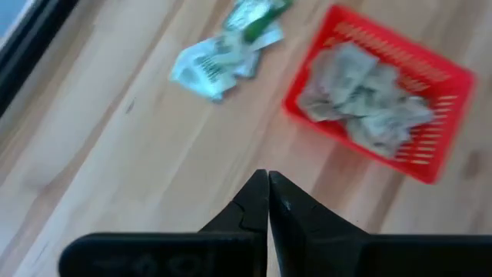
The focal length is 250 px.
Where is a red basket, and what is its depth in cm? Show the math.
Pixel: (434, 79)
Edge pixels: (306, 57), (456, 130)
Size in pixels = sqrt((456 - 306)^2 + (130 - 57)^2) = 167 px
Actual size ≈ 15.7 cm
Depth = focal length * actual size / size in pixels = 250 * 15.7 / 167 = 23.5 cm
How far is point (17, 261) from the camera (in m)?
0.24
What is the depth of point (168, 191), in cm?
25.9
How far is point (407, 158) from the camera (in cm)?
25.6
